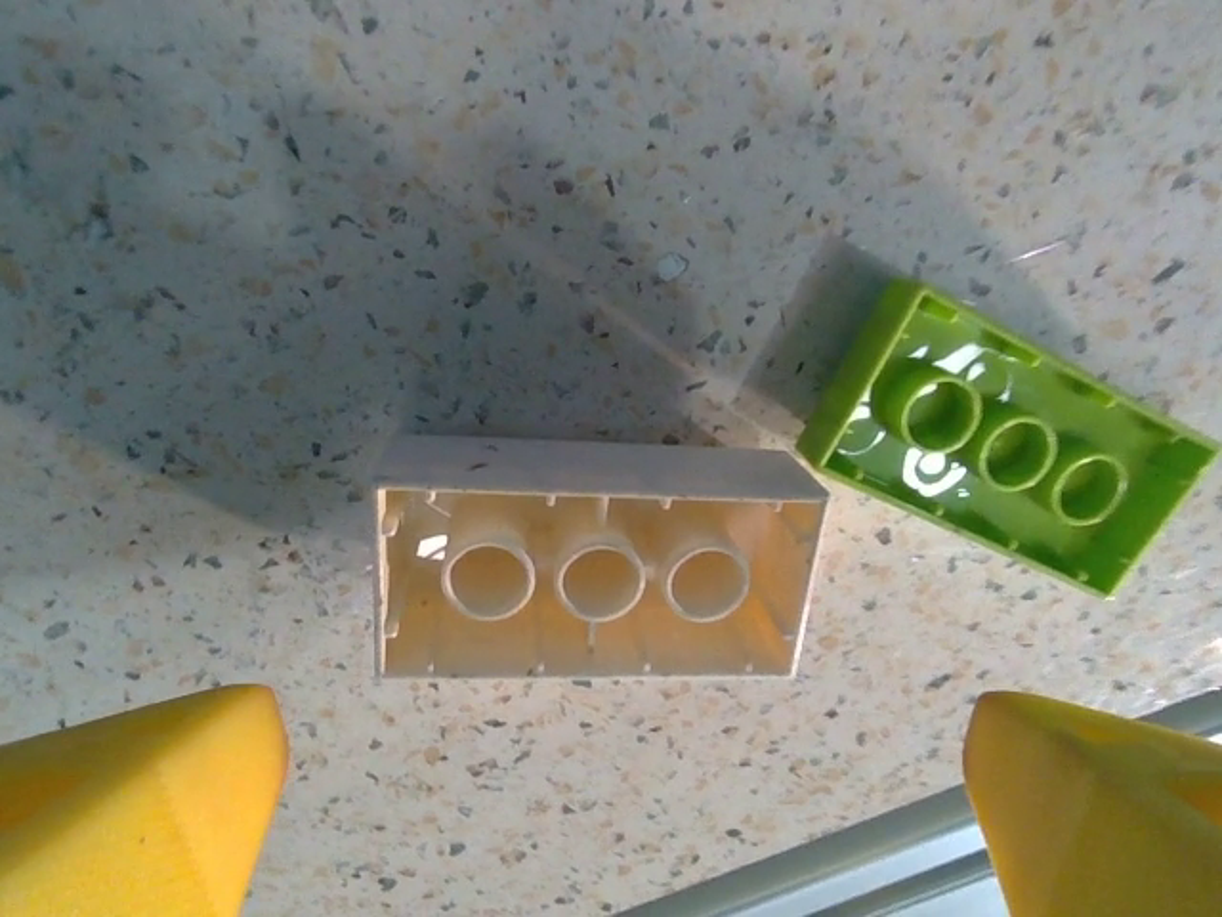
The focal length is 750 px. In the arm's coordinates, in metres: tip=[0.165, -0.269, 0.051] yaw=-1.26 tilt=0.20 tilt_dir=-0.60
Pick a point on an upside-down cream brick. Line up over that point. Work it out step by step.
Upside-down cream brick: pixel (602, 583)
Going straight down, the gripper lands at: (600, 640)
Error right in the picture ≈ 0.001 m
Error up in the picture ≈ 0.007 m
Picture right, in the arm's axes = (cos(yaw), sin(yaw)) = (cos(-1.26), sin(-1.26)) = (0.306, -0.952)
Picture up, in the arm's axes = (-sin(yaw), cos(yaw)) = (0.952, 0.306)
Move = error right × picture right + error up × picture up = 0.001 × (0.306, -0.952) + 0.007 × (0.952, 0.306) = (0.007, 0.001) m
New position = tip + move = (0.165, -0.269) + (0.007, 0.001) = (0.172, -0.268) m
Distance to move = √(0.007² + 0.001²) = 0.007 m
Lined up to begin with (within 0.02 m)? 0.007 < 0.02, so yes
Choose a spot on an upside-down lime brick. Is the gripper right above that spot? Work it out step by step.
Upside-down lime brick: pixel (1007, 436)
Going straight down, the gripper lands at: (600, 640)
Error right in the picture ≈ 0.069 m
Error up in the picture ≈ 0.025 m
Picture right, in the arm's axes = (cos(yaw), sin(yaw)) = (cos(-1.26), sin(-1.26)) = (0.306, -0.952)
Picture up, in the arm's axes = (-sin(yaw), cos(yaw)) = (0.952, 0.306)
Move = error right × picture right + error up × picture up = 0.069 × (0.306, -0.952) + 0.025 × (0.952, 0.306) = (0.045, -0.058) m
New position = tip + move = (0.165, -0.269) + (0.045, -0.058) = (0.210, -0.327) m
Distance to move = √(0.045² + (-0.058)²) = 0.073 m
Lined up (within 0.02 m)? 0.073 ≥ 0.02, so no
